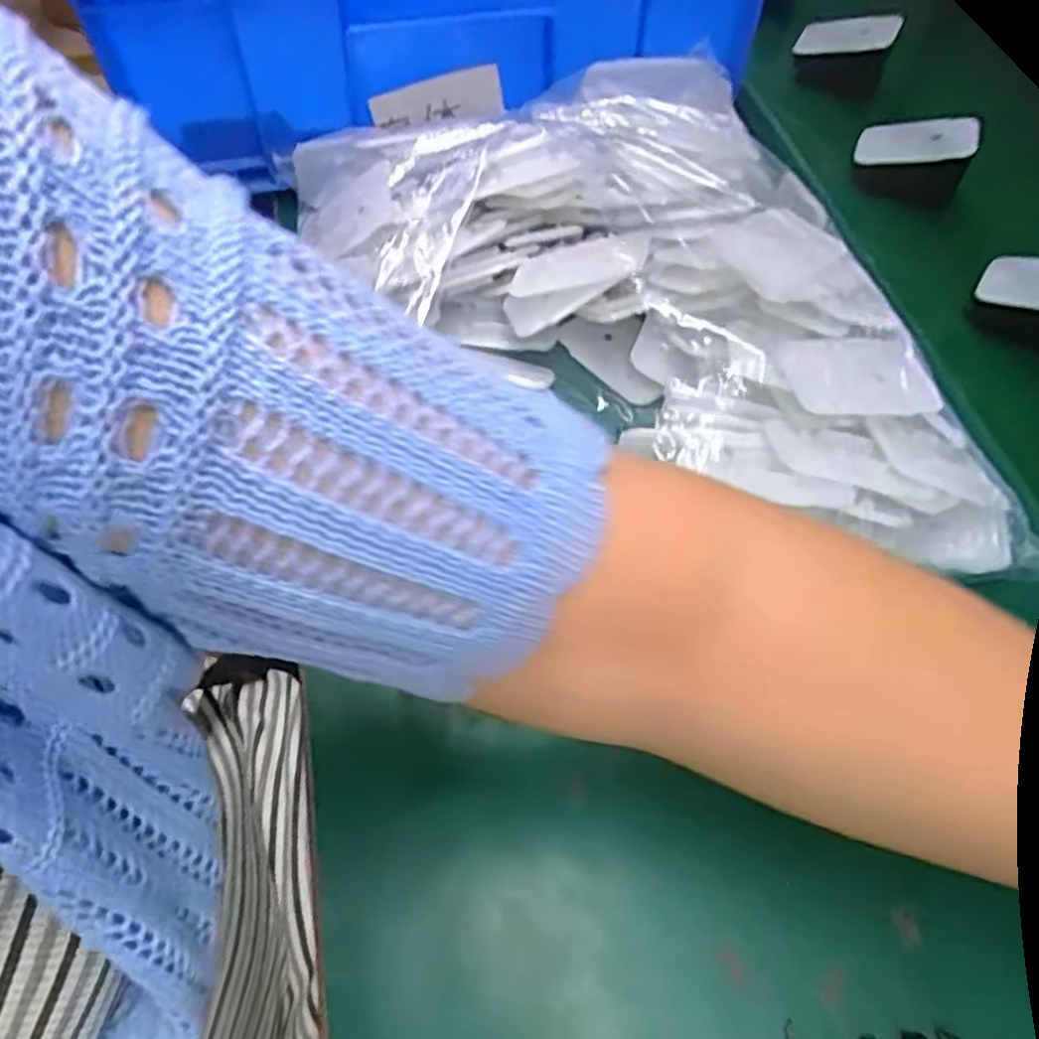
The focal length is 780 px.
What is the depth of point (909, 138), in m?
0.510
